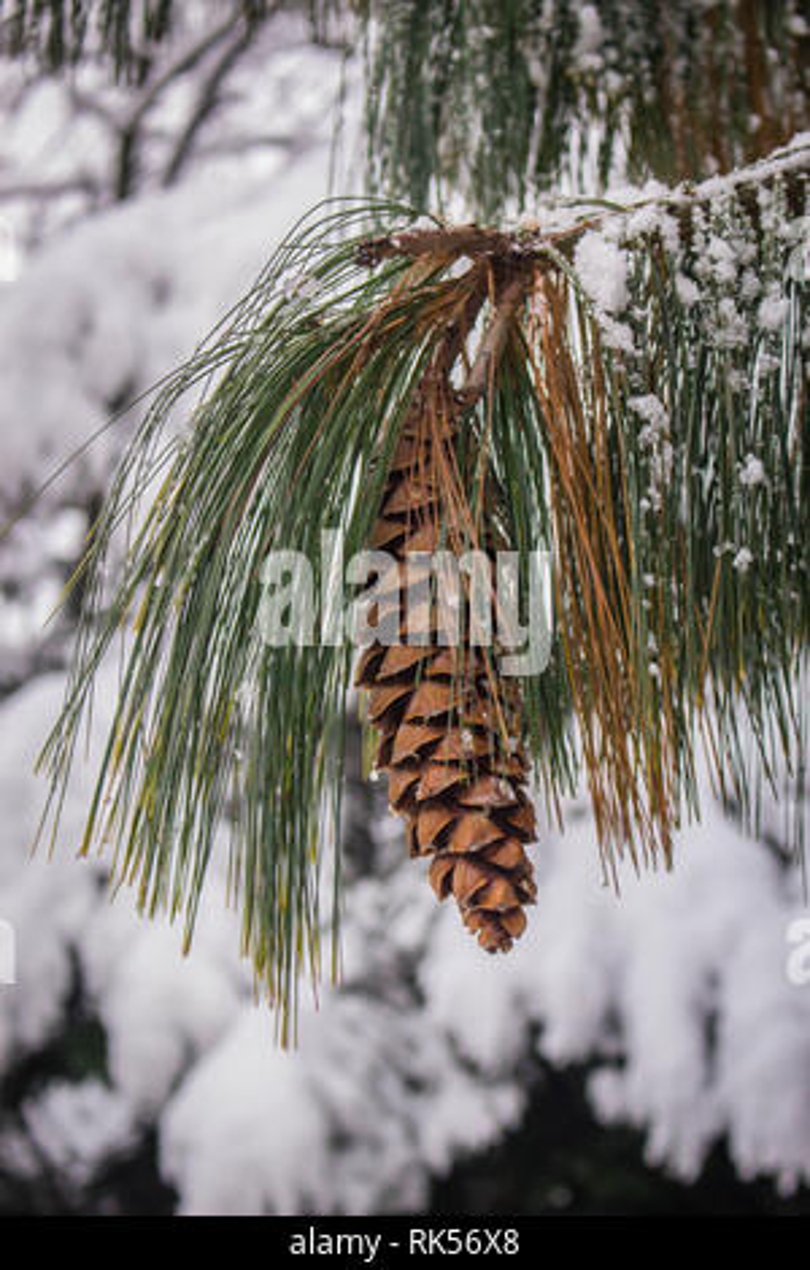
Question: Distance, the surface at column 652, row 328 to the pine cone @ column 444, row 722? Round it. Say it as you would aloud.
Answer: Seventeen centimetres

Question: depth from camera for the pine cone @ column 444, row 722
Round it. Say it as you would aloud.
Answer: Fifty-five centimetres

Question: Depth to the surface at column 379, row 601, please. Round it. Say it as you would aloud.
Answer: Fifty-five centimetres

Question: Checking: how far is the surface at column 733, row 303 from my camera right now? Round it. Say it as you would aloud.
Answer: Fifty-seven centimetres

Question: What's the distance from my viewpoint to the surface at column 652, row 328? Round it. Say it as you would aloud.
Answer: Fifty-eight centimetres

